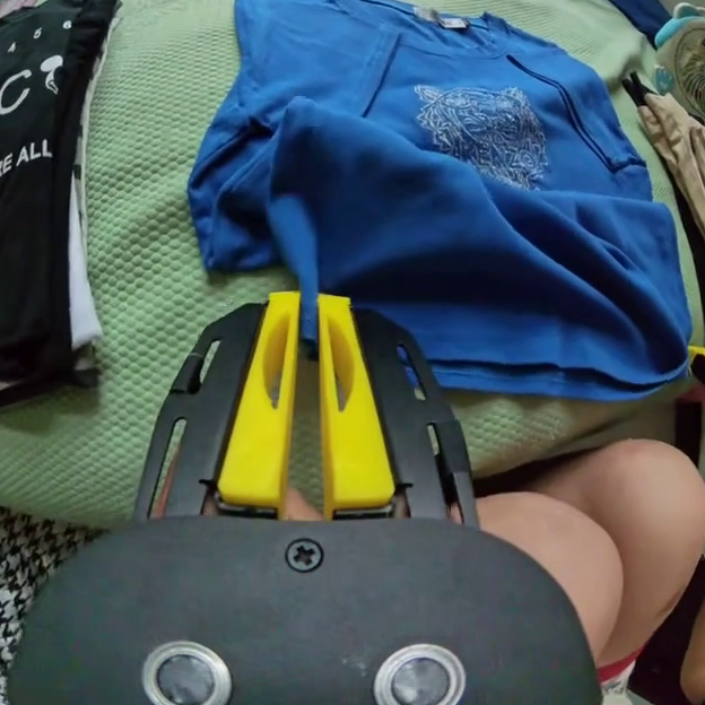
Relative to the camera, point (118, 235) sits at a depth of 17.0 centimetres.
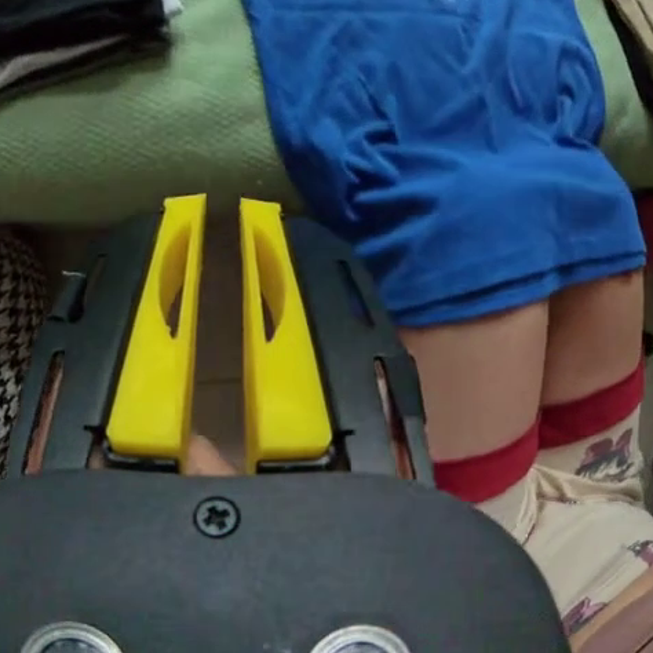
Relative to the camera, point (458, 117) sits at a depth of 35.8 centimetres.
